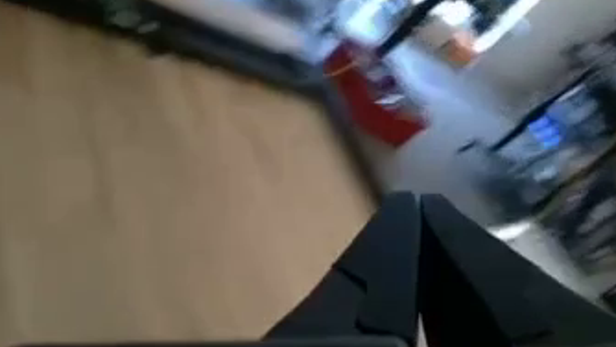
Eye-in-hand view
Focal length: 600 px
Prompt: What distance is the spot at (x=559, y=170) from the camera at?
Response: 3.75 m

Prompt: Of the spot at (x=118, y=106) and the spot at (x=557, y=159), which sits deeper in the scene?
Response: the spot at (x=557, y=159)

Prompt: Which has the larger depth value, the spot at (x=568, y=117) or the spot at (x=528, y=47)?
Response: the spot at (x=528, y=47)

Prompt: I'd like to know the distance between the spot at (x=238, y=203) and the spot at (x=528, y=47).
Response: 4.45 m

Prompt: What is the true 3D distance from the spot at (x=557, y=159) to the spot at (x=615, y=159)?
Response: 0.61 m

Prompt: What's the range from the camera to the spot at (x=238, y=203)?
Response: 0.57 m

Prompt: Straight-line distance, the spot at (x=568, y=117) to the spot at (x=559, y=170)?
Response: 0.35 m

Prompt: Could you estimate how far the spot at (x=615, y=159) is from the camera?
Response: 3.20 m

